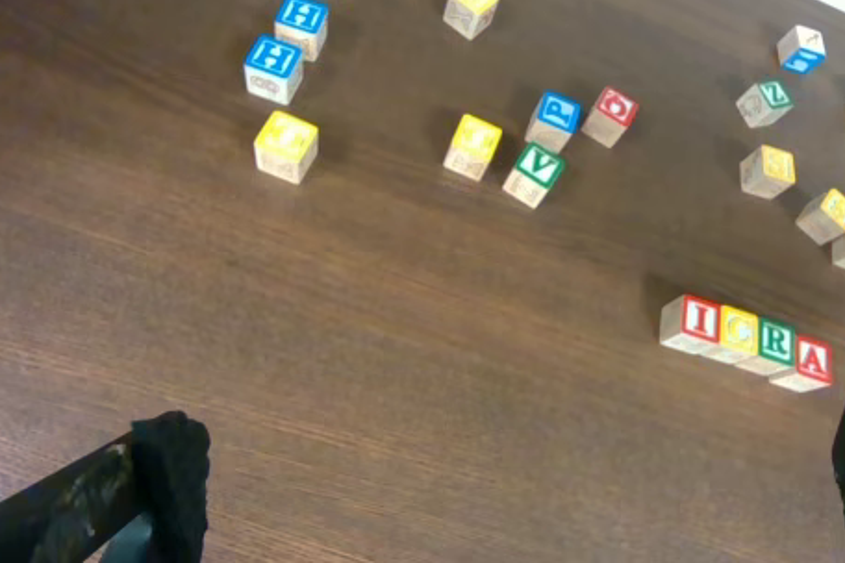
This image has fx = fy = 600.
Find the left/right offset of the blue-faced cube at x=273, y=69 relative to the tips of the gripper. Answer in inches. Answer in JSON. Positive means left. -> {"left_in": 6.0}
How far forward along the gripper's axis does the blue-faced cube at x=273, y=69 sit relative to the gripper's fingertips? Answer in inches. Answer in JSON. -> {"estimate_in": 13.2}
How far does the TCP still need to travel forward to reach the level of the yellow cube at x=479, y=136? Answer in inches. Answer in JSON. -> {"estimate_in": 13.3}
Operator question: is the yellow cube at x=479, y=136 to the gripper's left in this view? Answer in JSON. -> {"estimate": true}
